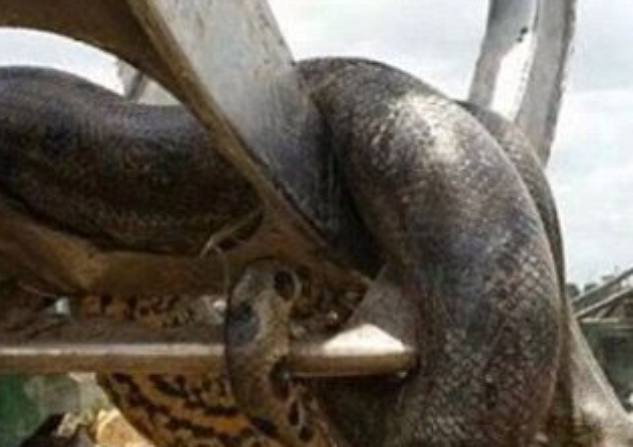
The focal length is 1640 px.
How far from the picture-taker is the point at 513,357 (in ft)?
5.47

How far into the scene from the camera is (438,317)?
1.68 metres

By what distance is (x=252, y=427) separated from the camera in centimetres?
208

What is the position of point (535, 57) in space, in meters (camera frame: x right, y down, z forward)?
(0.29, -0.22, 2.15)

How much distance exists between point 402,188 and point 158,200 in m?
0.35

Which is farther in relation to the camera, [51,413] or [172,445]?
[51,413]

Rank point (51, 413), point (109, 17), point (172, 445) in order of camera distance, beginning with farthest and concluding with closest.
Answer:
point (51, 413)
point (172, 445)
point (109, 17)

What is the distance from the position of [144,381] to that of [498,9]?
0.79 metres

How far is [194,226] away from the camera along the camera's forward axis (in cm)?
196

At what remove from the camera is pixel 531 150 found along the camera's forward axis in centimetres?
201

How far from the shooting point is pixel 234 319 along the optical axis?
1.80 metres

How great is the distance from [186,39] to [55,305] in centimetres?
68

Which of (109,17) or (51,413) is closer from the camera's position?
(109,17)

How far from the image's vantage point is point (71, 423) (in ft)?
35.8

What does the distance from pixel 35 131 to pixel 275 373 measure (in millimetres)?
504

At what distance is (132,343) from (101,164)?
0.28 metres

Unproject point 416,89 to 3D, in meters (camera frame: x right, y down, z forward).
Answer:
(0.11, -0.15, 1.88)

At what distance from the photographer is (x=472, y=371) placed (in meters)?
1.65

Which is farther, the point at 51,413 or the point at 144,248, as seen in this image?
the point at 51,413

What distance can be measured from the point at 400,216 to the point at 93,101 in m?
0.54

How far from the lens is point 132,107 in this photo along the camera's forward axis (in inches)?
82.3

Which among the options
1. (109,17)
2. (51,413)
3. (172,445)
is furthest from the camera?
(51,413)

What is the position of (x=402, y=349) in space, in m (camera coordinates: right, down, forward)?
(0.09, 0.13, 1.69)
